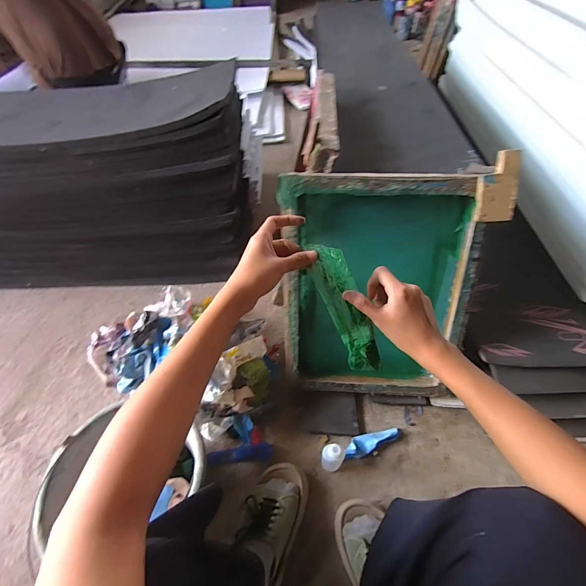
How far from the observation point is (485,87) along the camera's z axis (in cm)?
115.3

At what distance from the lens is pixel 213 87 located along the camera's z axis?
2.437 feet

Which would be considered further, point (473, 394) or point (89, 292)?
point (89, 292)

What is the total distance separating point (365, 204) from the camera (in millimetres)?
594

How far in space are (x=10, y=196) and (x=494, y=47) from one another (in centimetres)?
150.5

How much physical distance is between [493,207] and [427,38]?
1.67 metres

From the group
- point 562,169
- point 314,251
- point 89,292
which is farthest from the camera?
point 89,292

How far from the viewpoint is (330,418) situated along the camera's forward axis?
70.5cm

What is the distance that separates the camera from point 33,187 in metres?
0.74

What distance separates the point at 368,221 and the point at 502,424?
398 millimetres

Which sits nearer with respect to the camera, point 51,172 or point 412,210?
point 412,210

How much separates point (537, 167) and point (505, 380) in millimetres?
625

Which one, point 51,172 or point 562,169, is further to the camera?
point 562,169

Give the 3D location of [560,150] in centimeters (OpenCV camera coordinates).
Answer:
(66.8, -35.4, 81.5)

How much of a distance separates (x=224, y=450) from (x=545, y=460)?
0.56m

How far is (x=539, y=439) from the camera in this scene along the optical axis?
11.61 inches

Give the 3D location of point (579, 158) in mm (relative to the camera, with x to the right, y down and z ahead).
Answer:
(662, -310, 757)

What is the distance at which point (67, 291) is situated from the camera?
3.105 feet

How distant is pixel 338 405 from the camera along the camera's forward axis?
71.5 cm

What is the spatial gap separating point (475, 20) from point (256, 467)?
166.1 centimetres

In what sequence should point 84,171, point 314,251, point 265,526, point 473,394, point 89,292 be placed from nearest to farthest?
point 473,394
point 314,251
point 265,526
point 84,171
point 89,292

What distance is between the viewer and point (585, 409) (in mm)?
648

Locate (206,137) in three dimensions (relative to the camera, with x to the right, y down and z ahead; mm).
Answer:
(-174, -313, 658)
